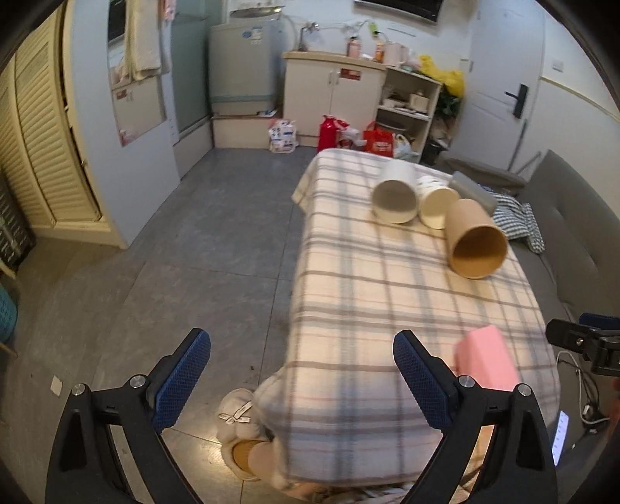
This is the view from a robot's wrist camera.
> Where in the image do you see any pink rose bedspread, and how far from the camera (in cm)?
no pink rose bedspread visible
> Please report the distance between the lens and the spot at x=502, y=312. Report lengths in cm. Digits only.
23.4
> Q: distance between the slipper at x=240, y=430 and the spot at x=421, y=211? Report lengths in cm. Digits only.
54.8
